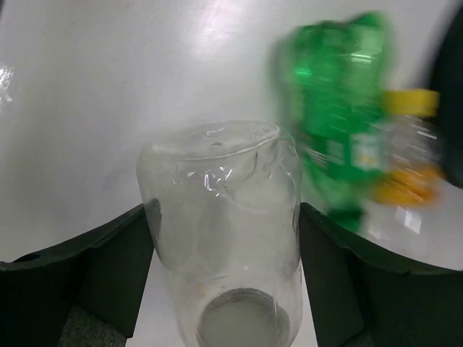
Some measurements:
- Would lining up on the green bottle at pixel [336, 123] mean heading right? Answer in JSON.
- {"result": true}
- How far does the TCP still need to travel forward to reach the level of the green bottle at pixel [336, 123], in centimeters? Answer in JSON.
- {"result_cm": 5.7}
